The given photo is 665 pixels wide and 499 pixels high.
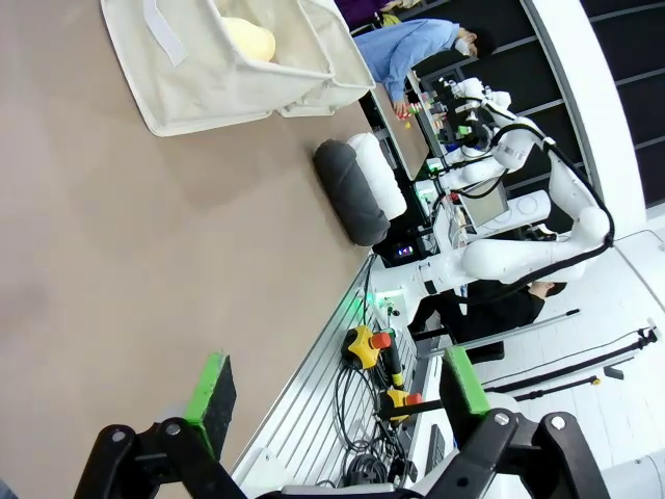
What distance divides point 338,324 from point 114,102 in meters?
0.691

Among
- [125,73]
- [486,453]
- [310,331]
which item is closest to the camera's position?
[486,453]

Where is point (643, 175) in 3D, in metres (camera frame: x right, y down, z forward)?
(3.479, -0.893, 3.108)

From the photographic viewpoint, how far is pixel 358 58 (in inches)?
31.46

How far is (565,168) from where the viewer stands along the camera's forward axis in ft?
3.042

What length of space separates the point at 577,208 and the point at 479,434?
105.8cm

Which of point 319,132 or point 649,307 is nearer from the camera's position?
point 319,132

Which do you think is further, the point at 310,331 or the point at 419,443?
the point at 419,443

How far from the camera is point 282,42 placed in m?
0.547

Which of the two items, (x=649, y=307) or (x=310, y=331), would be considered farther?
(x=649, y=307)

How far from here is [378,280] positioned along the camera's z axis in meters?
1.119

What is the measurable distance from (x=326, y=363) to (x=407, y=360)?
0.485 m

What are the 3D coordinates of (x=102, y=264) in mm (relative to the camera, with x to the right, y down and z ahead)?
(-192, 8, 275)

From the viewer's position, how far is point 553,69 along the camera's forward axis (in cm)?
341.3

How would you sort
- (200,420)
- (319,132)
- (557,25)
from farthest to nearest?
(557,25) > (319,132) > (200,420)

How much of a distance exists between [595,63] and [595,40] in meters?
0.276

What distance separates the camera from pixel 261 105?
47.7 centimetres

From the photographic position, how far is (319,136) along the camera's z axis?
74.8 centimetres

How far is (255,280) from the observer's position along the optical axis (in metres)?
0.449

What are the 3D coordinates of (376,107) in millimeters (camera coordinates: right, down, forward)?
(243, -803, 1939)

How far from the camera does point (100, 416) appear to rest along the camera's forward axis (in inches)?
9.05

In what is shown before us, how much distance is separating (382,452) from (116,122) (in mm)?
883

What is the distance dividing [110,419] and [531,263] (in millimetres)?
969
